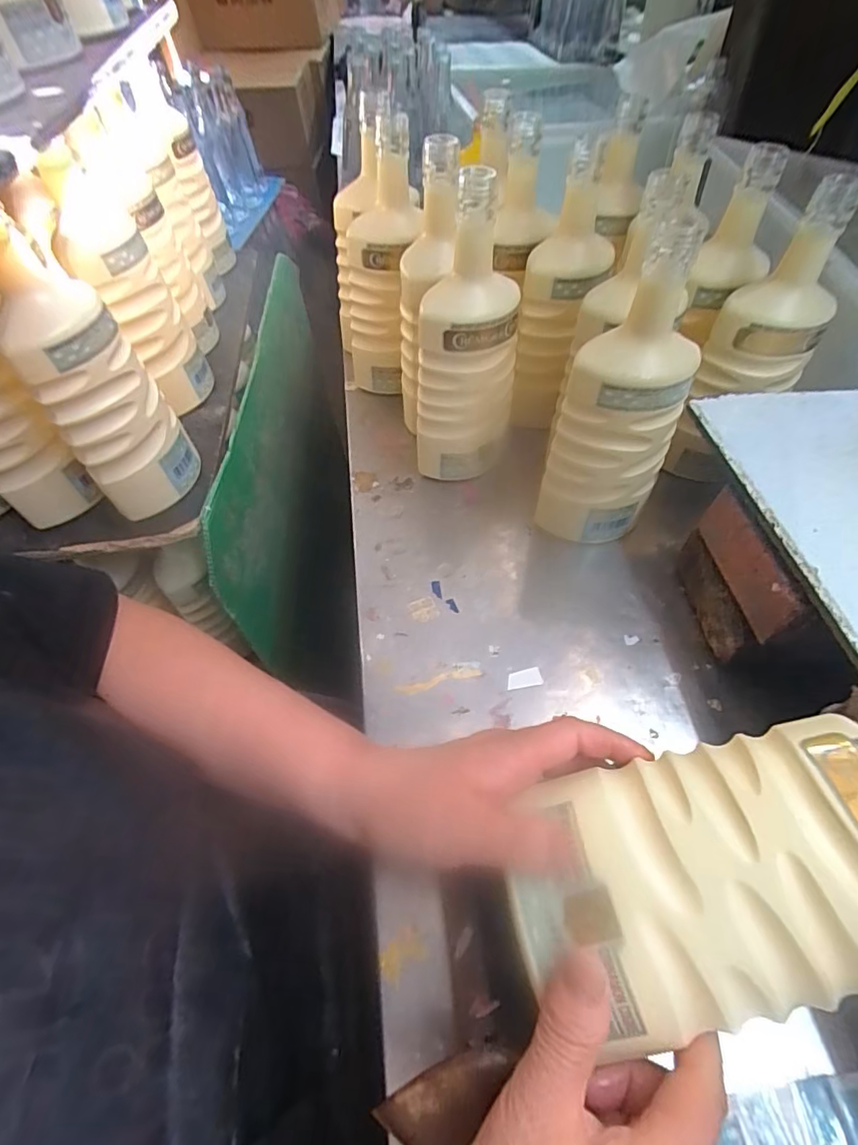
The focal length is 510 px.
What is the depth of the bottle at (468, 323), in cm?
47.2
